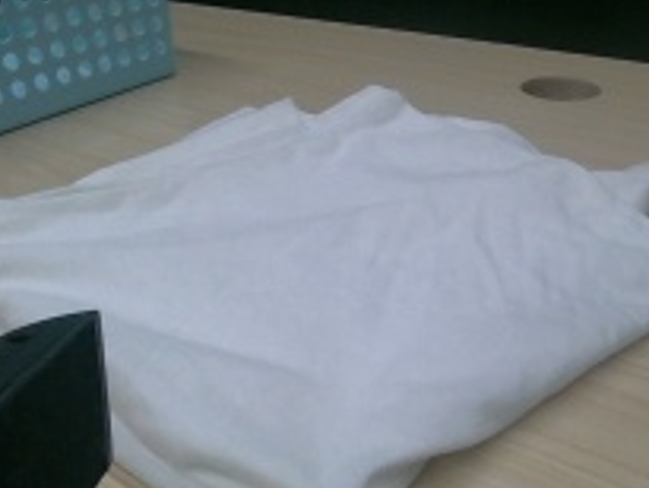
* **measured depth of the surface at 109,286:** 0.221 metres
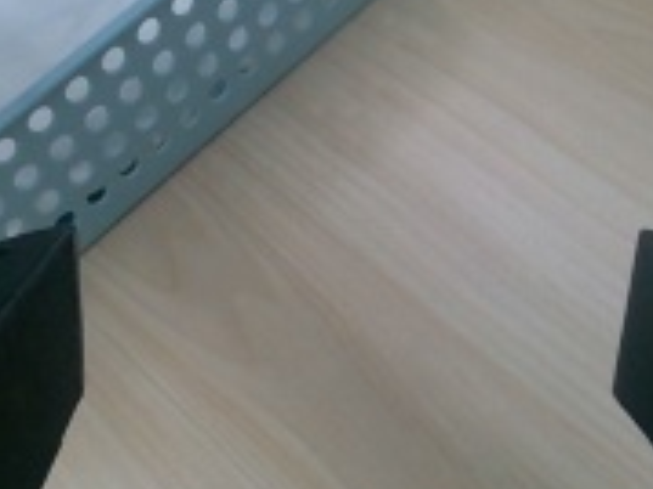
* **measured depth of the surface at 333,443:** 0.252 metres
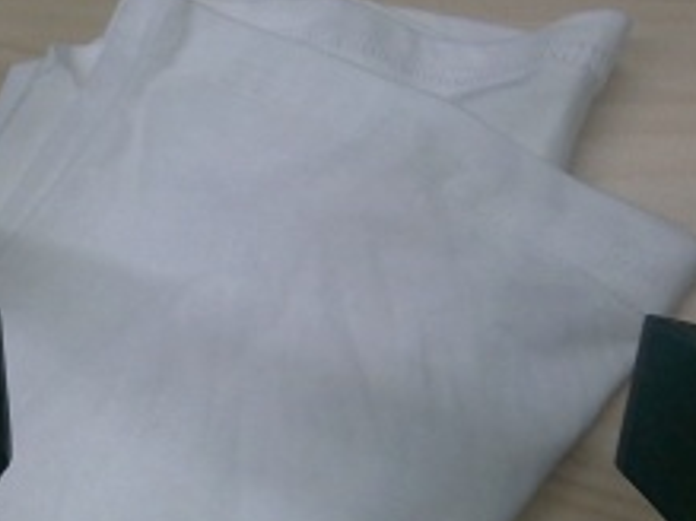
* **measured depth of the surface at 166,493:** 0.174 metres
